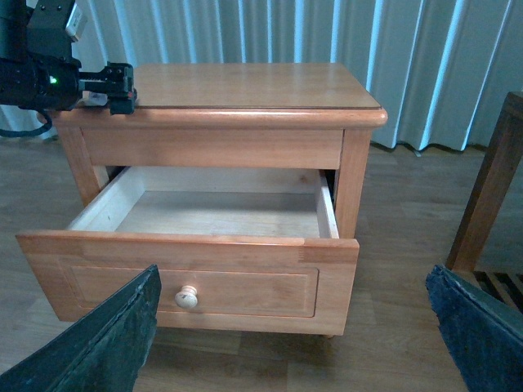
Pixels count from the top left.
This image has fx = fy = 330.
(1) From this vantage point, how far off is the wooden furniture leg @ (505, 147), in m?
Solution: Approximately 0.600 m
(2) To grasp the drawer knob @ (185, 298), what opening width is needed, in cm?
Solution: Approximately 2.3 cm
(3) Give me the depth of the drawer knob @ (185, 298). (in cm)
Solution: Approximately 35.7 cm
